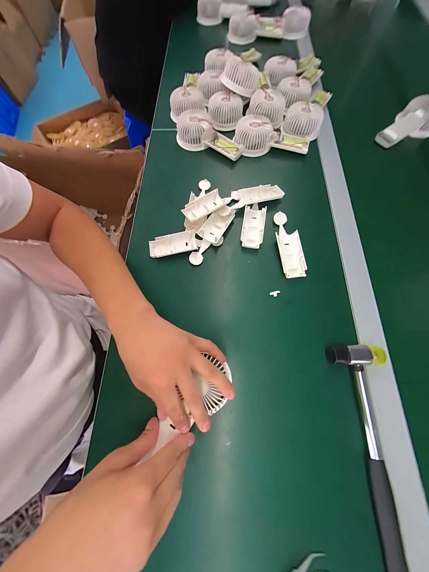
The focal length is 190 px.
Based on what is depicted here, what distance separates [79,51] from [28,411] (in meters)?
1.750

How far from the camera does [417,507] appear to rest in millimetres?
228

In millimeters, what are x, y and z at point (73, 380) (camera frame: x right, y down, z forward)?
(-180, 120, 246)

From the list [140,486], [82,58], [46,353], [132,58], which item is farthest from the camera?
[82,58]

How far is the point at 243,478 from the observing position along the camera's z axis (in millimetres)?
337

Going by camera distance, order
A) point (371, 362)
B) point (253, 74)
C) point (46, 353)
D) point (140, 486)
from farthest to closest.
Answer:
1. point (253, 74)
2. point (371, 362)
3. point (46, 353)
4. point (140, 486)

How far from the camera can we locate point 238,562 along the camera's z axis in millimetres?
271

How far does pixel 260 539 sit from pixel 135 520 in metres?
0.257

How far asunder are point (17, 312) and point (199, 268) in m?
0.247

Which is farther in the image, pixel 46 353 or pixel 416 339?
pixel 416 339

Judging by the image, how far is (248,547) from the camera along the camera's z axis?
0.280 m

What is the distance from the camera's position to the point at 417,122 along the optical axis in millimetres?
428

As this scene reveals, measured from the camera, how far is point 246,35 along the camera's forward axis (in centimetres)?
50.3

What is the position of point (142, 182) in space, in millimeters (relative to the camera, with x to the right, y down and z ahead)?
(-187, -269, 503)

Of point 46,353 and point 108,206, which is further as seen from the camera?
point 108,206

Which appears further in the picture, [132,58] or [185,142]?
[132,58]

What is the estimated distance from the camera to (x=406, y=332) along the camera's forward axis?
934mm

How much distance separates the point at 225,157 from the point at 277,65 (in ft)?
0.899

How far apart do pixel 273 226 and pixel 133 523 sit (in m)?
0.416

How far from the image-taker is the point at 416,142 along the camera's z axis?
0.478m

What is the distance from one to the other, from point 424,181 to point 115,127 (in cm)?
165.8

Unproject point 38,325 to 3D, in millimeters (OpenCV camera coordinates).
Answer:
(-230, 51, 252)

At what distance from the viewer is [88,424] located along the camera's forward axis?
0.311 m
